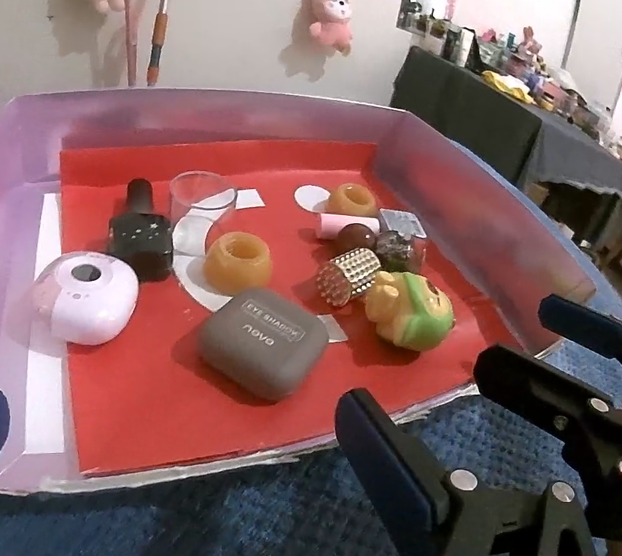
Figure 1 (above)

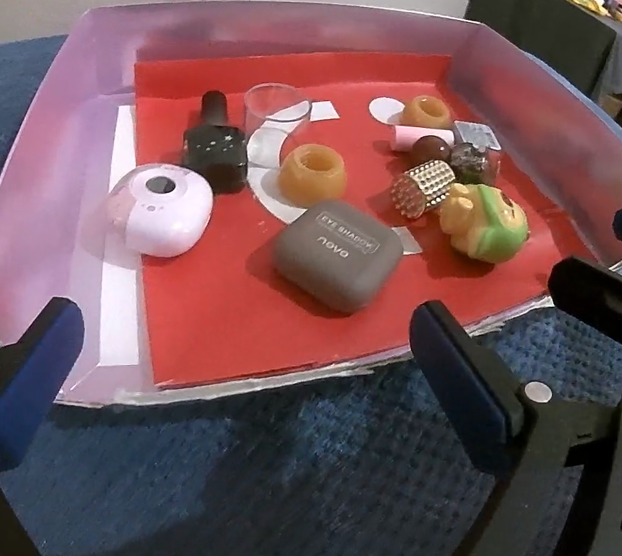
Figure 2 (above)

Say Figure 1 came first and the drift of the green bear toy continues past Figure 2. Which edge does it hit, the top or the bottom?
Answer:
the top
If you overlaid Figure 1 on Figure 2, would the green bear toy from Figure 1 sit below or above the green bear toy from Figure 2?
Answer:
below
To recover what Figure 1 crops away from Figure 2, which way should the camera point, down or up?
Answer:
down
